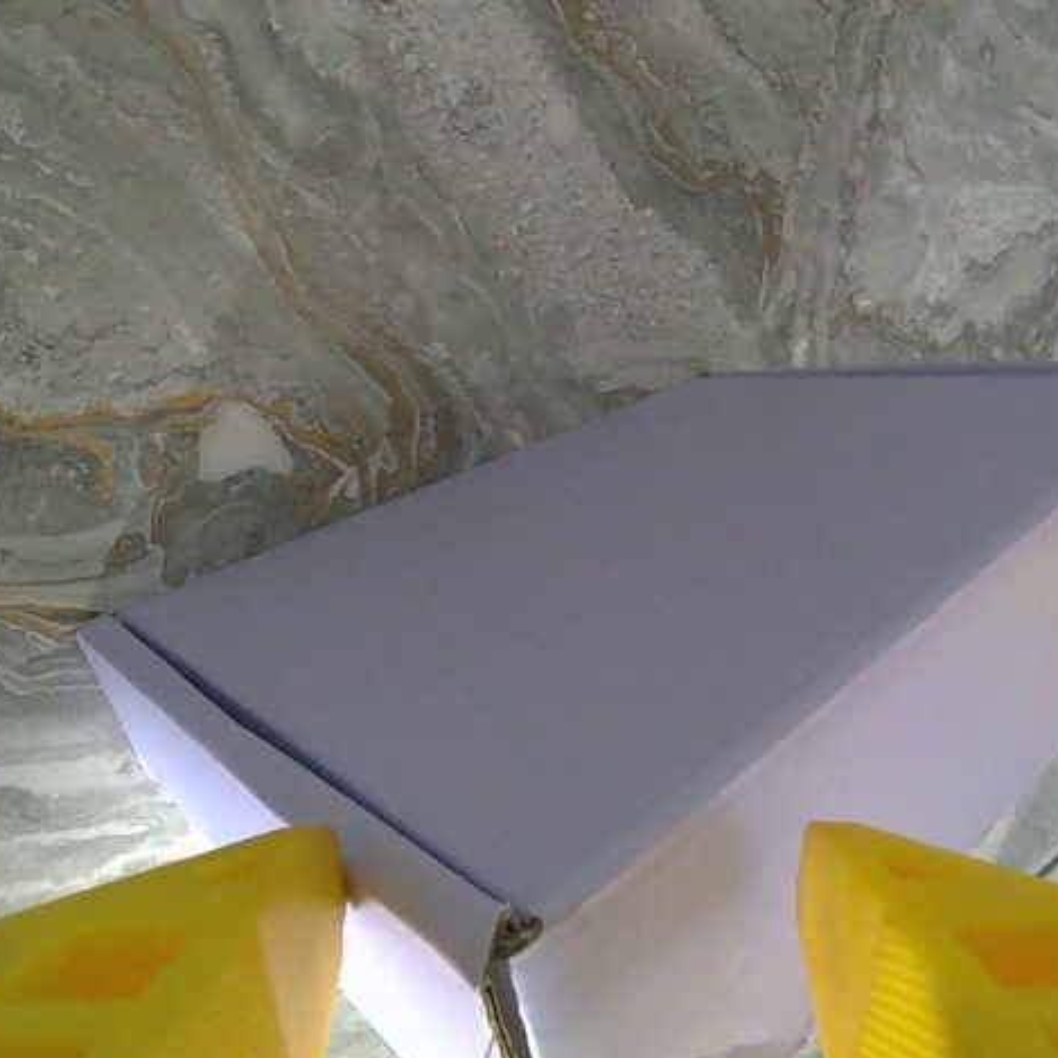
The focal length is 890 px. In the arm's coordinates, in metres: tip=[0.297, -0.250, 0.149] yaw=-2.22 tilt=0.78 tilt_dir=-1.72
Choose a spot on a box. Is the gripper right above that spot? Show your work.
Box: pixel (569, 686)
Where the gripper would land: (569, 875)
Offset right in the image ≈ 0.018 m
Offset up in the image ≈ 0.013 m
Image right, in the arm's axes = (cos(yaw), sin(yaw)) = (cos(-2.22), sin(-2.22)) = (-0.605, -0.797)
Image up, in the arm's axes = (-sin(yaw), cos(yaw)) = (0.797, -0.605)
Move = offset right × image right + offset up × image up = 0.018 × (-0.605, -0.797) + 0.013 × (0.797, -0.605) = (-0.001, -0.022) m
Target = tip + move = (0.297, -0.250) + (-0.001, -0.022) = (0.296, -0.272) m
Length of the move = √((-0.001)² + (-0.022)²) = 0.022 m
Lined up (within 0.02 m)? 0.022 ≥ 0.02, so no
